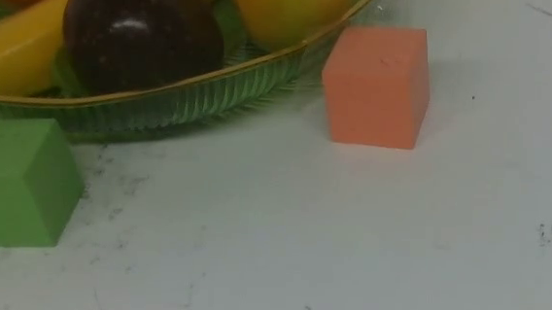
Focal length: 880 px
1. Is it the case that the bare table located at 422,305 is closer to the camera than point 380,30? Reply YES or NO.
YES
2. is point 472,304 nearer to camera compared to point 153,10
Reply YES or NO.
YES
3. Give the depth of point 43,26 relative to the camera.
Approximately 42 cm
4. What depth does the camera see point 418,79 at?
Approximately 36 cm
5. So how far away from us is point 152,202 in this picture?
Approximately 36 cm
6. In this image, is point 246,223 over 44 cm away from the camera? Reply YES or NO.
NO
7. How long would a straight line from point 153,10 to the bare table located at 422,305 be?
Approximately 17 cm
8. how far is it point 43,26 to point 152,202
Approximately 11 cm
